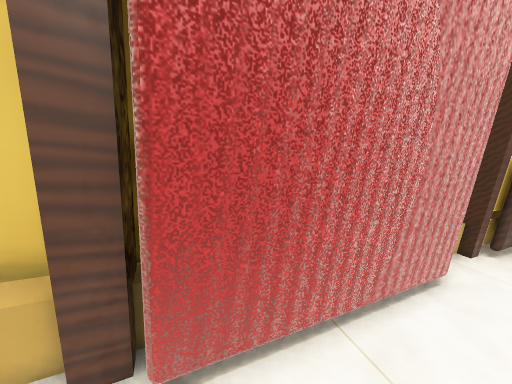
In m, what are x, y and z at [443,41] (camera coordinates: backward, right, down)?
(-0.326, 0.310, -0.249)

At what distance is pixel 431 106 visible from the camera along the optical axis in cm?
35.1

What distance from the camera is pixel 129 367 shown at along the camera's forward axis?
27.5cm

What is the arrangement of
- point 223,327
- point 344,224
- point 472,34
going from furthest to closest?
point 472,34, point 344,224, point 223,327

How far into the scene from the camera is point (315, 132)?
261 millimetres

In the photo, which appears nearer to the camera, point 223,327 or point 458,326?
point 223,327

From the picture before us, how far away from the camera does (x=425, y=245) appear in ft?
1.489

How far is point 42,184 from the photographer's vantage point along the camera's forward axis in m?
0.197

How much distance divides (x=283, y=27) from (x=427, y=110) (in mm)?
307

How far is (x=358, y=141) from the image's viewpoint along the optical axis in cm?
29.6

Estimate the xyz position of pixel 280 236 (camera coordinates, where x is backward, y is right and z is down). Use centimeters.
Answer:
(-27.5, 3.4, 6.2)

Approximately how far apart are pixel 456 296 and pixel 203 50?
29.91 inches

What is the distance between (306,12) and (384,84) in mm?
158

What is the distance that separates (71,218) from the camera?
212 mm

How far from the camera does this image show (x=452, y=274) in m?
0.603

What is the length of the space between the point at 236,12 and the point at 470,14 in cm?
43.6

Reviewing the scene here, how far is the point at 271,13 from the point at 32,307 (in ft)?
1.468

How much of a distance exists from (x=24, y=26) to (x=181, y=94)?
13.9 centimetres

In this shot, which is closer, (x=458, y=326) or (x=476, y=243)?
(x=458, y=326)

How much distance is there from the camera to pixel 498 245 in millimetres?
709

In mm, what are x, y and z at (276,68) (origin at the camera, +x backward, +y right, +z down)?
(-221, 23, -138)

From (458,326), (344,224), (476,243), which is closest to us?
(344,224)

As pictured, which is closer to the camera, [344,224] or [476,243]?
[344,224]
